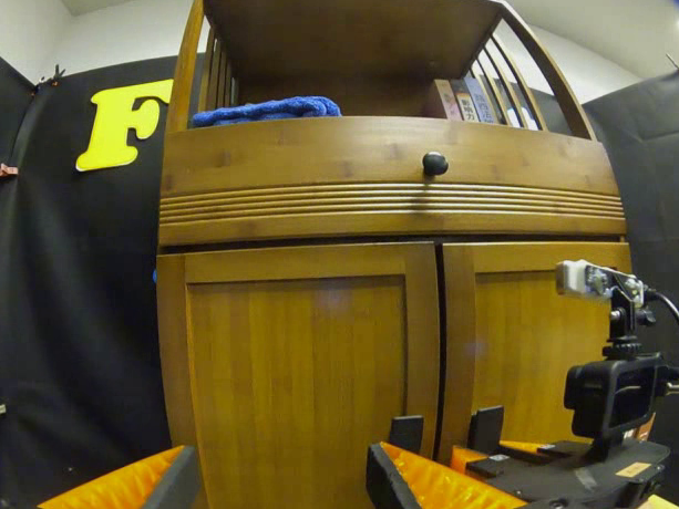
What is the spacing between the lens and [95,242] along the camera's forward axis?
20.2 centimetres

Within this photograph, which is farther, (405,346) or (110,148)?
(110,148)

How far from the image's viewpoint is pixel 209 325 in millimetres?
91

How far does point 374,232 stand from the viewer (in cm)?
9.6

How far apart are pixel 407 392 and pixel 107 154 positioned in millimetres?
258

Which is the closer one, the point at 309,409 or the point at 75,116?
the point at 309,409

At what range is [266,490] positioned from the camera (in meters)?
0.085

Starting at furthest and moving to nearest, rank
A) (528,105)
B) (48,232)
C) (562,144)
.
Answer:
1. (48,232)
2. (528,105)
3. (562,144)

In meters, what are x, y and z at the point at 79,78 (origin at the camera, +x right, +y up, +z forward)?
(-0.223, 0.195, 0.219)

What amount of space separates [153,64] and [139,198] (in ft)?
0.479

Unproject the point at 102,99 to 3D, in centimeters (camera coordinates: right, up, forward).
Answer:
(-18.6, 15.5, 21.9)

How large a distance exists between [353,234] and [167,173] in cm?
6.0

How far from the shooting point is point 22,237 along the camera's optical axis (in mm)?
184

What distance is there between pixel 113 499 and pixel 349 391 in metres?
0.075

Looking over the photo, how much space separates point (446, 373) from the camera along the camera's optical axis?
0.093 meters

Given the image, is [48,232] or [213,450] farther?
[48,232]

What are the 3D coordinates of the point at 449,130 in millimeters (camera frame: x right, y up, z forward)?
(36, 46, 105)

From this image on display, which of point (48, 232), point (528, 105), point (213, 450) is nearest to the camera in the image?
point (213, 450)

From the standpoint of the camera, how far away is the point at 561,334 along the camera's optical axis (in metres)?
0.097

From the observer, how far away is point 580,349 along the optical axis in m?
0.097

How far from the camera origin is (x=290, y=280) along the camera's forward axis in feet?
0.310

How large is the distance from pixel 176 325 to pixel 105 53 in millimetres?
330
